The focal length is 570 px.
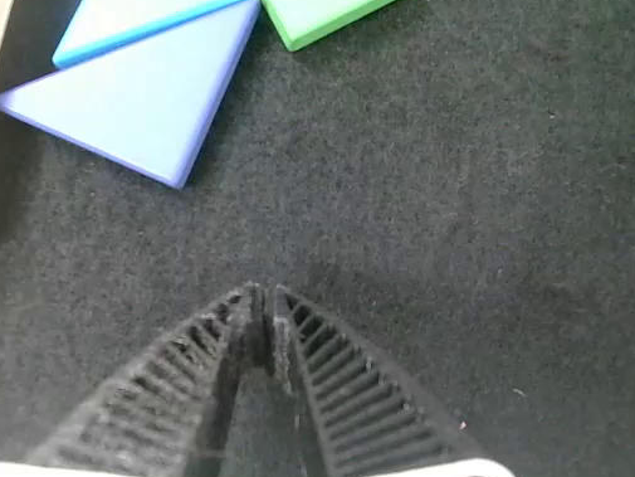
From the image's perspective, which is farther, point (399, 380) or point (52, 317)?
point (52, 317)

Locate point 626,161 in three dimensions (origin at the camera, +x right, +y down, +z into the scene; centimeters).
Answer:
(7.9, -2.0, 14.8)

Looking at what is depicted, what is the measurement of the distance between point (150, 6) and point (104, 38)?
0.041ft

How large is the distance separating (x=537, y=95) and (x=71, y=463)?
132 millimetres

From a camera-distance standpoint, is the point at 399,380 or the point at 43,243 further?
the point at 43,243

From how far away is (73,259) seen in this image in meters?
0.136

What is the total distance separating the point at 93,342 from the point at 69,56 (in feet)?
0.216

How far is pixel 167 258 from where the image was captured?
0.453ft

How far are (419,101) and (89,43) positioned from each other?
0.261 feet

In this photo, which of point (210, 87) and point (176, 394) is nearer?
point (176, 394)

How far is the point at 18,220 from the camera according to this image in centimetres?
13.6

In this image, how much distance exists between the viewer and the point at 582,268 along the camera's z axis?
147mm

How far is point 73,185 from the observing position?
0.137 m

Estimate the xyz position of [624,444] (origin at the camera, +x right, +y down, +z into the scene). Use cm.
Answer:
(7.6, 5.1, 14.5)

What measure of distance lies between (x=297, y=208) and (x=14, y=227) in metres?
0.068

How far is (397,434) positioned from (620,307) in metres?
0.089

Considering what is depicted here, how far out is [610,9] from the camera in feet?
0.487

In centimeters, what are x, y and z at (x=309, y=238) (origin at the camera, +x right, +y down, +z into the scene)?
(-0.2, 0.0, 14.2)

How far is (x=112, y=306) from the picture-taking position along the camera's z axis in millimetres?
136

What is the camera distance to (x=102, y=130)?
126 millimetres

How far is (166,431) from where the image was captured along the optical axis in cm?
8.7
